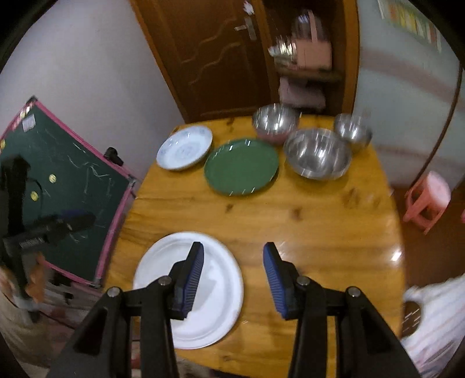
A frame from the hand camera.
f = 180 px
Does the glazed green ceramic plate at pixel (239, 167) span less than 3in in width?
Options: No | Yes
No
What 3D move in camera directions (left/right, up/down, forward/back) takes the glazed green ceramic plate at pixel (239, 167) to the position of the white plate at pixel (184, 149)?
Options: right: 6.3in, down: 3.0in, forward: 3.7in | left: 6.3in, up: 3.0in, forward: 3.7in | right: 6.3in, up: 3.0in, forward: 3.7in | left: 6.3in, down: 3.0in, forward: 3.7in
left: 6.3in, up: 3.0in, forward: 3.7in
